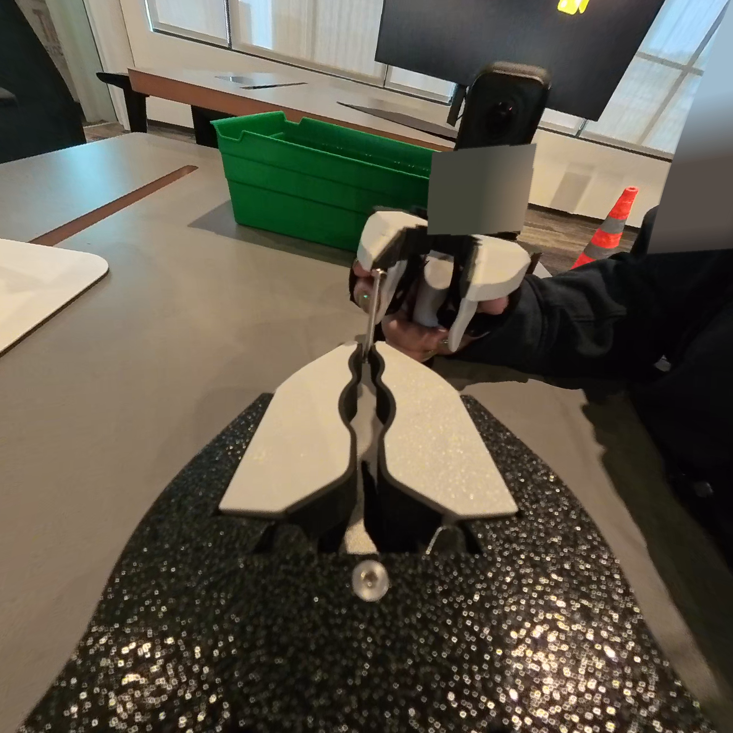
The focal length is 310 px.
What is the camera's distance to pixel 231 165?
33.9cm

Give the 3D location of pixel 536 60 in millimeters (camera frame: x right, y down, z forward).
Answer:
(1117, -2002, 2014)

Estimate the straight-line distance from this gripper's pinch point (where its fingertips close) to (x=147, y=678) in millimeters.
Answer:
119

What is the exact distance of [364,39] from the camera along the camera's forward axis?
9.261 feet

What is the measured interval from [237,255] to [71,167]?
0.32 metres

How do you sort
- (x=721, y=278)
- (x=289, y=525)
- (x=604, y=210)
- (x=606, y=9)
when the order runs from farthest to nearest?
(x=604, y=210) > (x=606, y=9) > (x=721, y=278) > (x=289, y=525)

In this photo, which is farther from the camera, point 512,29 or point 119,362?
point 512,29

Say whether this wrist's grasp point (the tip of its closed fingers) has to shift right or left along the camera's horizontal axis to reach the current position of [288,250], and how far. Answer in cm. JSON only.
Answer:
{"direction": "left", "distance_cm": 9.3}

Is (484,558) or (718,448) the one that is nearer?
(484,558)

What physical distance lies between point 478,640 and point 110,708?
0.157 feet

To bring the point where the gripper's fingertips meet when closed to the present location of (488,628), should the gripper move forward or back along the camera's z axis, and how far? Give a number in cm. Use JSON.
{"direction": "back", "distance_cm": 9.9}

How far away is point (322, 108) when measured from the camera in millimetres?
672

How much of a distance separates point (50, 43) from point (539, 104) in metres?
4.36

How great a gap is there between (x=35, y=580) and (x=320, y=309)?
238 mm

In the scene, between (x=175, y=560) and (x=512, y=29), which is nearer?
(x=175, y=560)

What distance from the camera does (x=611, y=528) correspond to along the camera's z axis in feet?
0.61

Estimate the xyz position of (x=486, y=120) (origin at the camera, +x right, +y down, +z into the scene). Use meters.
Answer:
(0.073, -0.149, 0.186)

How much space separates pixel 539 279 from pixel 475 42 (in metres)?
2.65

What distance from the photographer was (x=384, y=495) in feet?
0.24

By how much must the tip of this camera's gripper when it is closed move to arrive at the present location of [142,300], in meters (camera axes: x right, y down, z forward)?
(-0.185, -0.045, 0.110)

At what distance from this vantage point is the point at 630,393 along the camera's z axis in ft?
0.95

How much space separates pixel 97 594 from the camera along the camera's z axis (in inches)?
4.83

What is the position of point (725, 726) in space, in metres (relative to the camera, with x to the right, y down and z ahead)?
(0.152, 0.152, 0.130)

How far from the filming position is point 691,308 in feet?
0.81

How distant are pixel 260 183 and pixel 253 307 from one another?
0.565 feet

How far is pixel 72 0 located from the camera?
2.48 metres

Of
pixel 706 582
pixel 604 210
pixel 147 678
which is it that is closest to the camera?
pixel 147 678
